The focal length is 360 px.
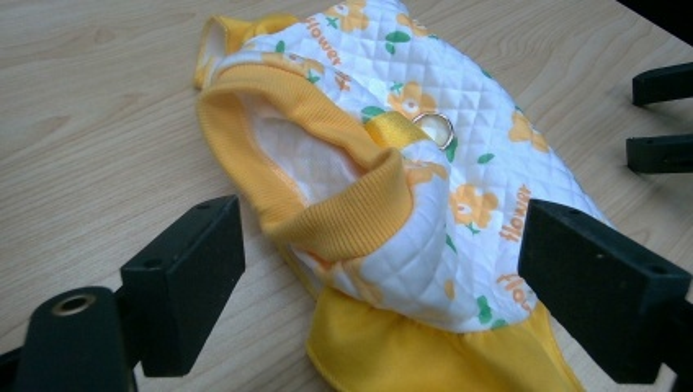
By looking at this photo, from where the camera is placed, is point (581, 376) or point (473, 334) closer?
point (473, 334)

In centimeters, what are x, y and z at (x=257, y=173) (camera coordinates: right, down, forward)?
(-3.8, -0.9, 15.2)

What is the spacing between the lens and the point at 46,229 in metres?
0.152

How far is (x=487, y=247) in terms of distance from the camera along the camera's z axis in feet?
0.510

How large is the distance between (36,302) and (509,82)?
0.288 meters

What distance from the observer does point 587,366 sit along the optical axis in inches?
5.95

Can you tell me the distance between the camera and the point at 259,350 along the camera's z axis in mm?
139

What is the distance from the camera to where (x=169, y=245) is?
0.237 feet

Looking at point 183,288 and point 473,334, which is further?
point 473,334

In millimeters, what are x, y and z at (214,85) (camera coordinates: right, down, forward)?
(-54, -46, 146)

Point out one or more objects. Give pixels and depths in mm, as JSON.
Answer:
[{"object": "quilted garment", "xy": [425, 164], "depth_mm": 154}]

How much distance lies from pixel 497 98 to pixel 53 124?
0.232 m

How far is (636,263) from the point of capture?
64 millimetres

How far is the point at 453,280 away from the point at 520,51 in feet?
0.746

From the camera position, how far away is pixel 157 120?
19.0 cm

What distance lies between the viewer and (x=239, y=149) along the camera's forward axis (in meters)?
0.155

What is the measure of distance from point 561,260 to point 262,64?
14.0 cm

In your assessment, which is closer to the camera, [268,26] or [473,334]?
[473,334]
